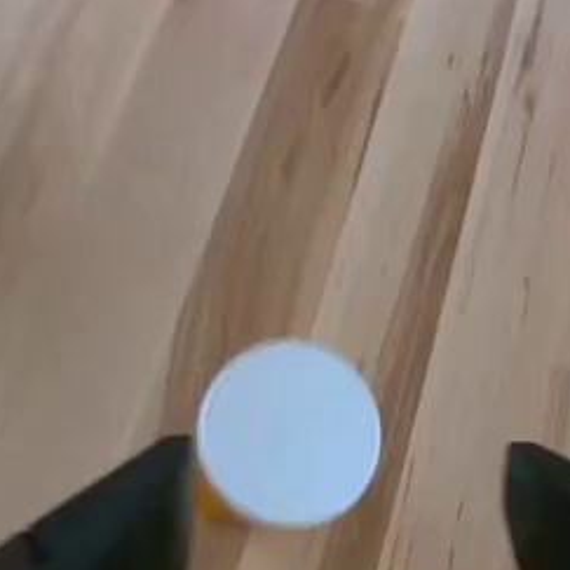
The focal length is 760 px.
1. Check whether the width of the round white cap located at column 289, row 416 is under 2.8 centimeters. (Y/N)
N
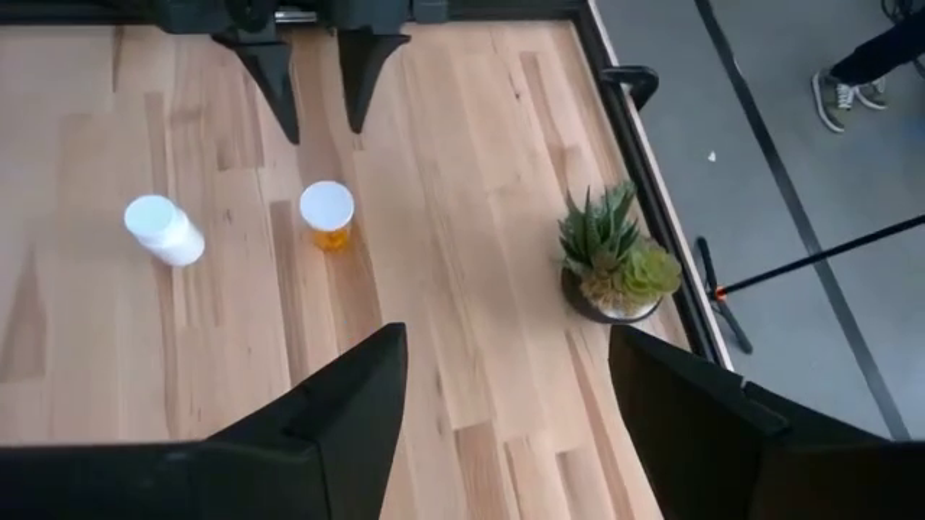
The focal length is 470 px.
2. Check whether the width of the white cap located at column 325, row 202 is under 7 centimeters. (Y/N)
Y
